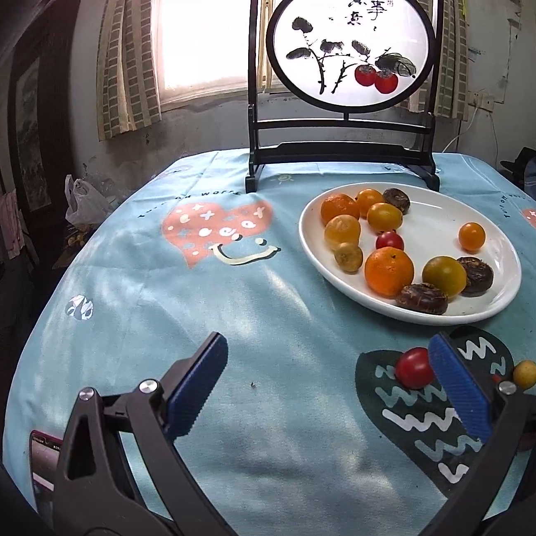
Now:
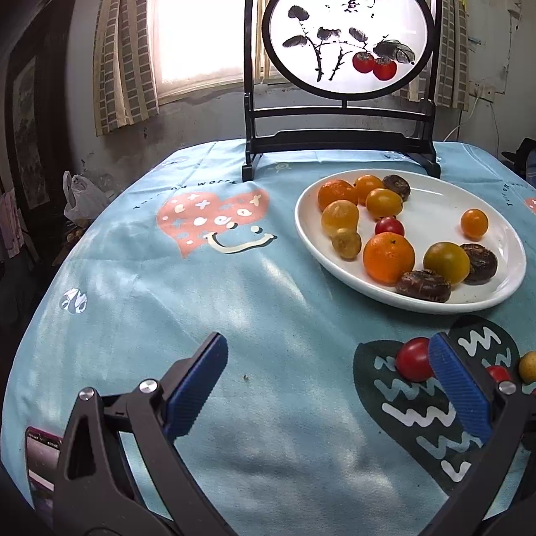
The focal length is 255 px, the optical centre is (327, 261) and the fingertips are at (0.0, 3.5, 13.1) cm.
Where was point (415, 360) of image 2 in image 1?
[413, 368]
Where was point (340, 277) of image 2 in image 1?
[342, 290]
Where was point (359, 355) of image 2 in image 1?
[361, 364]
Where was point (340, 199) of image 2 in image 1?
[342, 213]
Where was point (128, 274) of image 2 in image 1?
[134, 283]
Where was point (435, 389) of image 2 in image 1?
[432, 396]
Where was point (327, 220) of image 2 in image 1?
[330, 234]
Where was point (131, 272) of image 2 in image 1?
[137, 281]
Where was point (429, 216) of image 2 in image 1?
[428, 229]
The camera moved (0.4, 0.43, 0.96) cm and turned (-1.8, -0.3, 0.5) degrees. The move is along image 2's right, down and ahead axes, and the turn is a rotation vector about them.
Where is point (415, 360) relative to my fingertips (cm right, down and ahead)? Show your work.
In image 1: (413, 368)
Lens distortion: too large to triangulate
Depth ≈ 14.5 cm
Right of the camera ≈ 5.5 cm
Down from the camera ≈ 6.2 cm
Offset = (right, down, depth) − fingertips = (5.5, 6.2, 14.5) − (0.0, 3.5, 13.1) = (5.5, 2.7, 1.4) cm
Between the fingers? no
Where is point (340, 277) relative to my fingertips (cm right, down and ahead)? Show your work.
In image 1: (342, 290)
Lens distortion: small
Without the rotation = (342, 290) rotated by (1.8, 0.3, -0.5) degrees = (344, 282)
Parallax in y = 282 − 277 = 5 px, too small to triangulate
Depth ≈ 18.3 cm
Right of the camera = (x − centre x) × depth / focal length = (340 − 327) × 18.3 / 255 = 0.9 cm
Down from the camera = (y − centre y) × depth / focal length = (277 − 261) × 18.3 / 255 = 1.1 cm
Offset = (right, down, depth) − fingertips = (0.9, 1.1, 18.3) − (0.0, 3.5, 13.1) = (0.9, -2.4, 5.2) cm
Between the fingers? no
